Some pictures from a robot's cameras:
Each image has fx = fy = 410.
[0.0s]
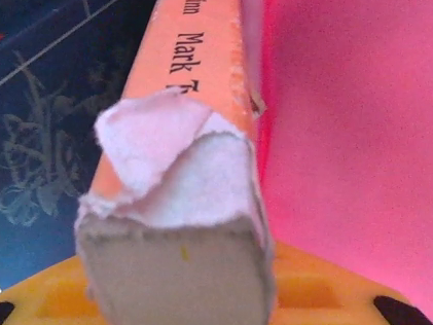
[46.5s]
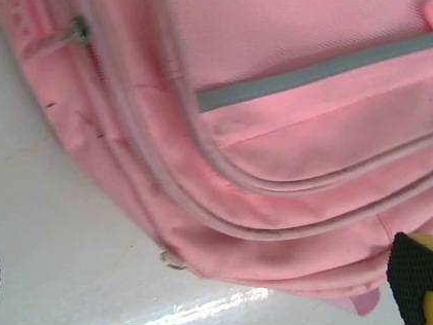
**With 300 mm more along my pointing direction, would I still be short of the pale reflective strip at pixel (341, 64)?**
no

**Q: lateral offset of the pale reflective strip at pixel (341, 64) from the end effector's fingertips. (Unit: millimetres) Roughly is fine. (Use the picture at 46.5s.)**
80 mm to the right

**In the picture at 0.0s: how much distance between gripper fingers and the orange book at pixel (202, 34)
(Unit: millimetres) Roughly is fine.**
about 50 mm

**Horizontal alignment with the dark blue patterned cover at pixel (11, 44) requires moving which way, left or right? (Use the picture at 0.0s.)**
left

